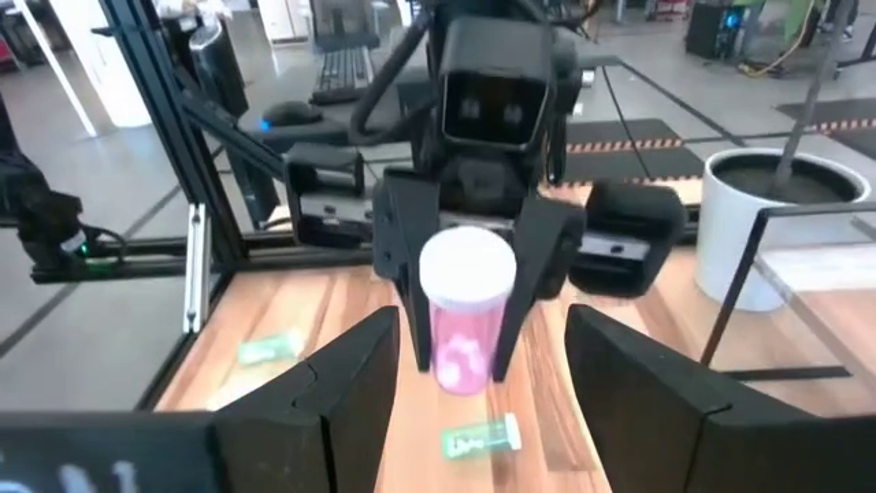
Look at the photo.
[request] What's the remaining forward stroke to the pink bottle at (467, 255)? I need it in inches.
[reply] approximately 0.8 inches
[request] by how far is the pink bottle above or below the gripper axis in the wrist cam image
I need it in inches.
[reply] up: 0.4 inches
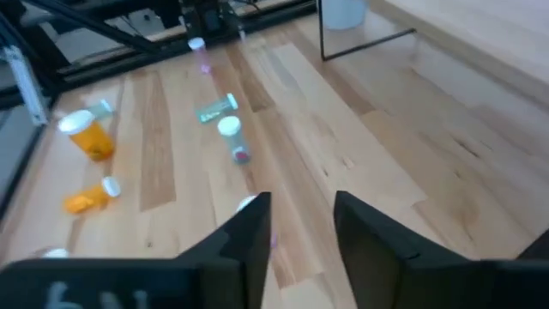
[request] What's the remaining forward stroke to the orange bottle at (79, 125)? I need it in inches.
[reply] approximately 10.6 inches
